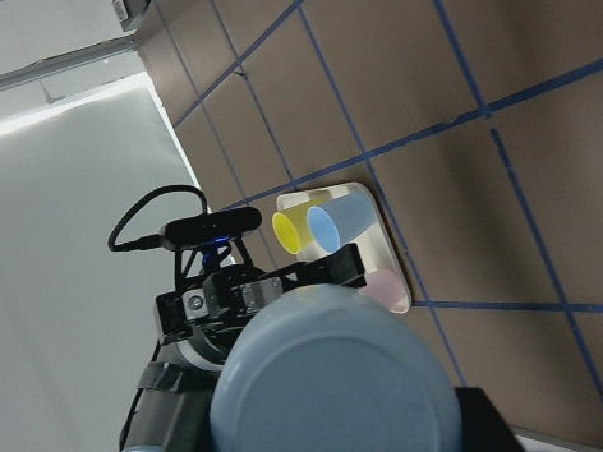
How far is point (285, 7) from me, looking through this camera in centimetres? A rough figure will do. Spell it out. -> Eighty-six centimetres.
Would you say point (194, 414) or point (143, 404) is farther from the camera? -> Point (143, 404).
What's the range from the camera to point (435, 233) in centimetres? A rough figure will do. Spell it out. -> Eighty-one centimetres.
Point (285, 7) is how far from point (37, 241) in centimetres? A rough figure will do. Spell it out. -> One hundred eighty-four centimetres.
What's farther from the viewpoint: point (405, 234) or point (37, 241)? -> Point (37, 241).
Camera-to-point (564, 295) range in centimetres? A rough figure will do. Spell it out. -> Sixty-seven centimetres.
